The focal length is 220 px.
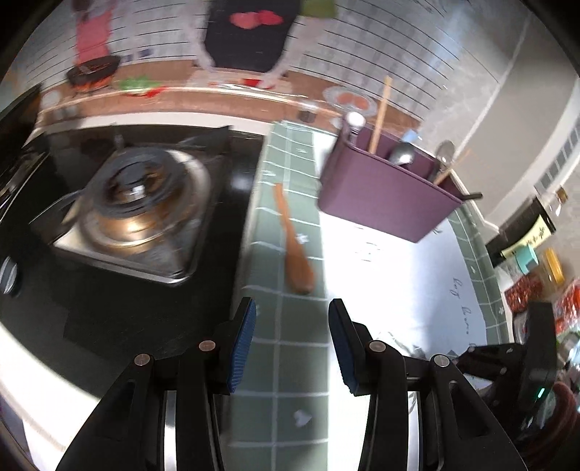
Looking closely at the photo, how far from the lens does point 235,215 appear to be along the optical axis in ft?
0.802

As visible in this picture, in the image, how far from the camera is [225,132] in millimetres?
259

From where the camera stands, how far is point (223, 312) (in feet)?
0.595

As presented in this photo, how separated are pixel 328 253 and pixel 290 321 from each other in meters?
0.095

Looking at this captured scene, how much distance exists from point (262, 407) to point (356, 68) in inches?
20.14

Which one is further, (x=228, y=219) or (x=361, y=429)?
(x=228, y=219)

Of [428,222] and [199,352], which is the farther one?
[428,222]

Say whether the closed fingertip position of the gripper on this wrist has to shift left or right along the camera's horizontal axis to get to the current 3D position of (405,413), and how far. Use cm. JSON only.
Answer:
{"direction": "right", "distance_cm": 3.2}

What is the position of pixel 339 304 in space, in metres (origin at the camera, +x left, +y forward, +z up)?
(-0.023, 0.102, -0.029)

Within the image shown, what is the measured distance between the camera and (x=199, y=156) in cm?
27.6

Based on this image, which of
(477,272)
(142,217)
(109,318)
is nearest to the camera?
(109,318)

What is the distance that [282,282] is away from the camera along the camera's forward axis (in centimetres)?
21.4

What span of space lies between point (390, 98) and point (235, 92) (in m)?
0.312

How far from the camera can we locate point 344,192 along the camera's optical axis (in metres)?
0.254

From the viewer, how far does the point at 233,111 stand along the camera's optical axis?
0.380 metres

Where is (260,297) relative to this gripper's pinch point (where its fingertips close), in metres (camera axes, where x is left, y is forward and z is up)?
(0.027, 0.068, -0.014)

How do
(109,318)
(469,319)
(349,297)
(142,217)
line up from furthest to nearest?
(469,319) → (349,297) → (142,217) → (109,318)

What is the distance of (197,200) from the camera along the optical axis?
236mm

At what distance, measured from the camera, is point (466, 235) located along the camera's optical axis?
37.2 cm

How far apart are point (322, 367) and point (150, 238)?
0.685ft

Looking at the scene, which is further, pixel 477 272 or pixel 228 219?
pixel 477 272

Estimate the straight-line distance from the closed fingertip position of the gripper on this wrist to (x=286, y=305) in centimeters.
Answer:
7.6

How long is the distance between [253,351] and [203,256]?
10.1 centimetres

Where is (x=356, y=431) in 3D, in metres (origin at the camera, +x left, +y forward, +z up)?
(-0.060, 0.145, -0.172)

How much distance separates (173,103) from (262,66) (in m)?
0.200

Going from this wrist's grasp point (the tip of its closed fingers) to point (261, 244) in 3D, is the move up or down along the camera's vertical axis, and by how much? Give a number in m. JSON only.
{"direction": "up", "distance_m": 0.035}

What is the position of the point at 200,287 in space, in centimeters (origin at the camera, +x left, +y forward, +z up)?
(8.2, 18.8, -3.9)
